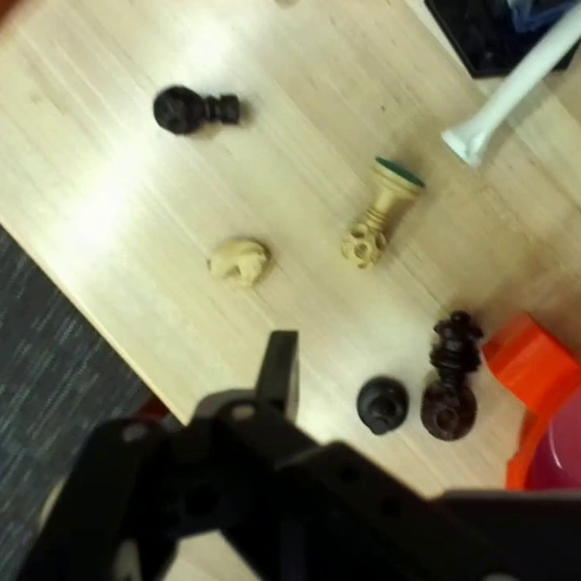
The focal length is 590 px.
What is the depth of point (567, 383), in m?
0.265
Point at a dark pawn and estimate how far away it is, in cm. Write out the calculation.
Pixel: (182, 110)
Edge pixels: (153, 110), (240, 110)
Apparent span = 240 − 153 = 87 px
Physical span ≈ 4.6 cm
Depth = focal length × physical span / apparent span = 590 × 4.6 / 87 = 31.2 cm
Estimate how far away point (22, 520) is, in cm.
156.3
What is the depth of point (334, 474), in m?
0.090
